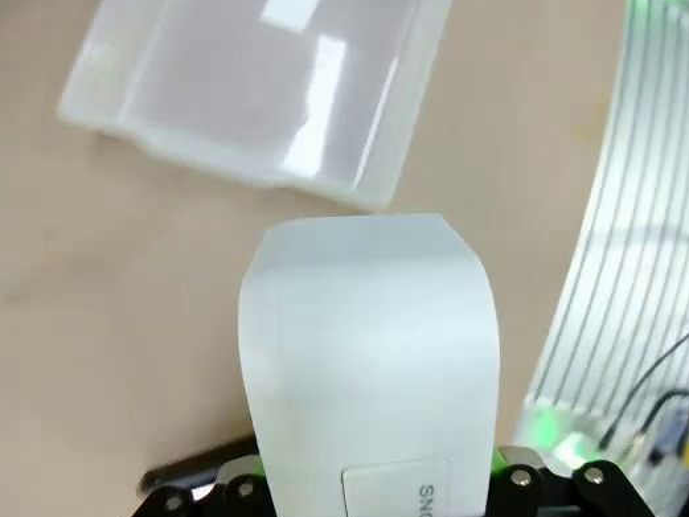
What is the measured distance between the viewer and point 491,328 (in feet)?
0.272

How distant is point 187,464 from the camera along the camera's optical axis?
344 millimetres

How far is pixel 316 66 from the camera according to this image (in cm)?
34.3

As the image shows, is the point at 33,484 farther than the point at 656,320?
No

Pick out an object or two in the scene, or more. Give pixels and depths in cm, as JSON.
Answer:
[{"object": "basket", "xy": [246, 173], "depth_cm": 34.3}, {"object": "white box", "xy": [370, 353], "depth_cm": 8.0}]

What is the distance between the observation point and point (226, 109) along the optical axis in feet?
1.107

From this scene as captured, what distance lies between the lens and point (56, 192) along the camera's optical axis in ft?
1.065

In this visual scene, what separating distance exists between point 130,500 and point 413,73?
398 mm

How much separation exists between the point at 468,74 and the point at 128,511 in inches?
18.19

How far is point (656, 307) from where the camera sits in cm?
53.7

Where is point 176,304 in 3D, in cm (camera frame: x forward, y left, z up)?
(34.0, 12.6, -3.3)

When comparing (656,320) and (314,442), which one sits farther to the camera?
(656,320)

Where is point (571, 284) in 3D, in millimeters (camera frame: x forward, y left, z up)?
(521, -269, -28)

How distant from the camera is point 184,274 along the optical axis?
1.117ft

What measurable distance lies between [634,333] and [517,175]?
1.084ft

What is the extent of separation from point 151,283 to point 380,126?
207 millimetres

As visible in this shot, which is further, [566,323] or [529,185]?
[566,323]

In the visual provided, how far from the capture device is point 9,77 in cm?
31.3
